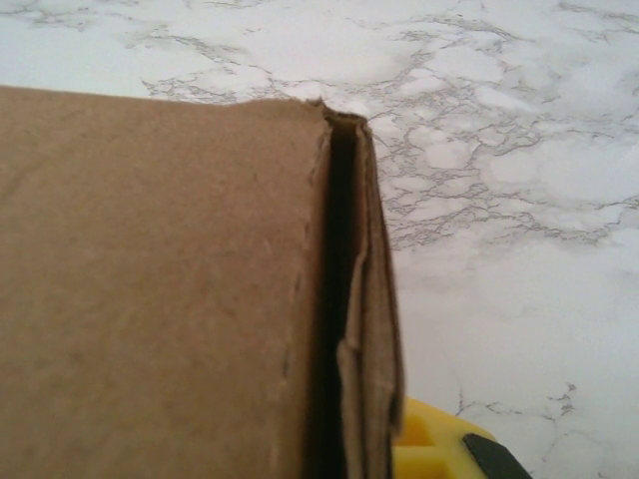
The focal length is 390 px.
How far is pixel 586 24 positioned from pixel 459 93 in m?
0.156

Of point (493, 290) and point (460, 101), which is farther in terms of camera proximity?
point (460, 101)

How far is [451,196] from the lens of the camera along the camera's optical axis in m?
0.240

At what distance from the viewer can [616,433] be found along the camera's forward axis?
17.5 cm

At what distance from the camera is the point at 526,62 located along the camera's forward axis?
1.009 feet

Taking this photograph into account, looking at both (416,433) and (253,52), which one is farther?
(253,52)

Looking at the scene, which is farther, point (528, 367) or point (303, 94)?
point (303, 94)

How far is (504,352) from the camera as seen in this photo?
7.59 inches

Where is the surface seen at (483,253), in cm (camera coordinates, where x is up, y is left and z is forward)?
(-0.6, -9.3, 22.1)

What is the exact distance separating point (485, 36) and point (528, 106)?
3.35 inches

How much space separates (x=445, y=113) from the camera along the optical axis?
27.7 cm

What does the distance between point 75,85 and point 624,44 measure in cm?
43.4

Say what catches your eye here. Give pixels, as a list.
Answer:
- brown panel [150,298]

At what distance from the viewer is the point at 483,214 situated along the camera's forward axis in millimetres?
234

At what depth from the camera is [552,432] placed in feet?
0.575

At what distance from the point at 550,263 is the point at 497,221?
37 mm

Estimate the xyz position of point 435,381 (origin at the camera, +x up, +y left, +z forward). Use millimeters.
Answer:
(-66, -55, 185)

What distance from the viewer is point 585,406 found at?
7.13 inches
